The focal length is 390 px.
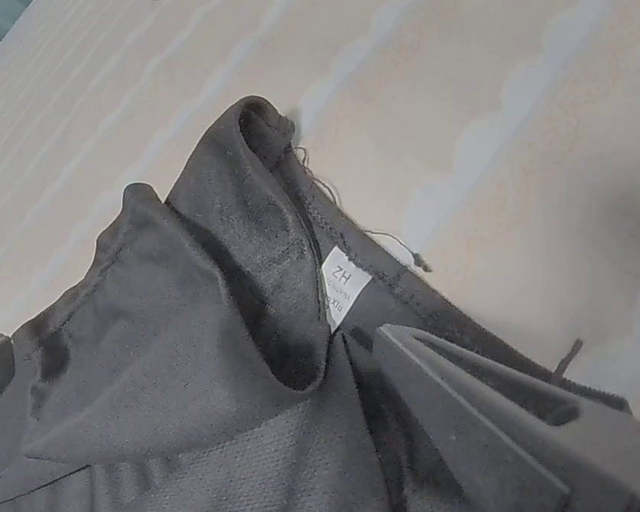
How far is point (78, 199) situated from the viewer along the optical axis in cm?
25.3

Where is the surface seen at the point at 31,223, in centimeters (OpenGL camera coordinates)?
(-24.1, 1.6, -28.0)

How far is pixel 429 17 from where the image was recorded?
0.532 ft

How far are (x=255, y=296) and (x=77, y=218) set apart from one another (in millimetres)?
175

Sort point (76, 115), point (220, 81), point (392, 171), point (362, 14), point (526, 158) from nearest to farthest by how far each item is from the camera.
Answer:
point (526, 158)
point (392, 171)
point (362, 14)
point (220, 81)
point (76, 115)

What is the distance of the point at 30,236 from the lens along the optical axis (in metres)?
0.27

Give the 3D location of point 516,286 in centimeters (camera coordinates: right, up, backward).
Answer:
(6.0, -1.1, -12.5)

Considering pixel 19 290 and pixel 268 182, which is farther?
pixel 19 290

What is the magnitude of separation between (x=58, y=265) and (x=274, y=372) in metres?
0.19

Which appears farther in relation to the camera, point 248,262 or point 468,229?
point 248,262

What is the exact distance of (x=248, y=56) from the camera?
0.21 m

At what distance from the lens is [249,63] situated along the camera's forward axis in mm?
210

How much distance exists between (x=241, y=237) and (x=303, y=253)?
29 mm

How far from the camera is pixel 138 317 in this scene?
0.574 feet

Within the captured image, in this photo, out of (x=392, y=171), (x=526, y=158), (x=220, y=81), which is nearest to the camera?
(x=526, y=158)

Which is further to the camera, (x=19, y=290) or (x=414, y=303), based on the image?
(x=19, y=290)

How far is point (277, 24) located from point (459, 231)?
0.521 ft

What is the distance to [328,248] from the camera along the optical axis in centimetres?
15.6

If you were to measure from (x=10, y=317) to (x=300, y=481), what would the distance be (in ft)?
0.85

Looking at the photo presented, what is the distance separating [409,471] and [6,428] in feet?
0.76

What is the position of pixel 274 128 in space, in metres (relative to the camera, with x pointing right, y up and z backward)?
(-0.019, 0.055, -0.169)

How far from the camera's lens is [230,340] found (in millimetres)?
140

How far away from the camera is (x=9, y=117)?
16.91 inches
